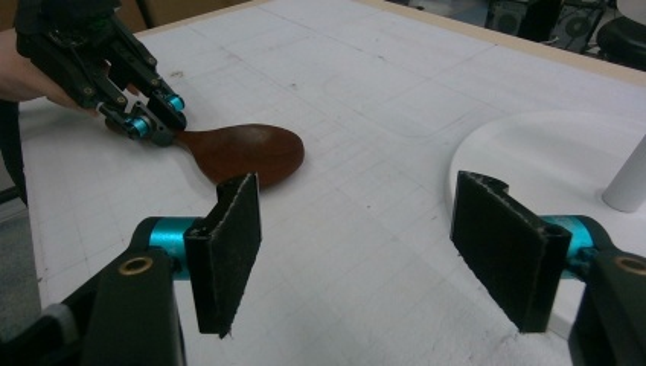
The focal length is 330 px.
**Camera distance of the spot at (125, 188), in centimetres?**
26.5 centimetres

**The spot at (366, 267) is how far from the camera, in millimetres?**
199 millimetres

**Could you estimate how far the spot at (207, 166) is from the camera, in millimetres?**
268 millimetres

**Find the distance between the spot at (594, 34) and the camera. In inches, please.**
55.2 inches

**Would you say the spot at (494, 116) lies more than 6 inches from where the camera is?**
yes

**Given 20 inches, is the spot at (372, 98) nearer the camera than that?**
yes

